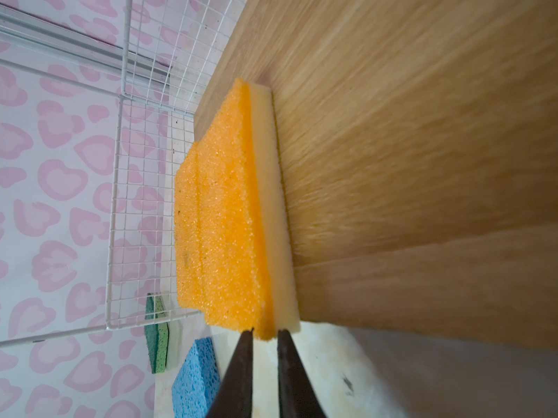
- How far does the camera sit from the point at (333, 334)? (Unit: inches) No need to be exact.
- Looks like 4 in.
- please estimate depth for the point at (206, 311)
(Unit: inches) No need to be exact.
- Estimated at 6 in.
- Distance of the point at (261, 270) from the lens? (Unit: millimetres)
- It's about 98 mm away.
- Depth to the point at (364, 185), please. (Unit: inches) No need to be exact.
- I'd estimate 3 in.
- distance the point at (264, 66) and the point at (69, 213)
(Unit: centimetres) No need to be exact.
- Around 49 cm.
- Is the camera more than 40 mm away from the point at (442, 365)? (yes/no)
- yes
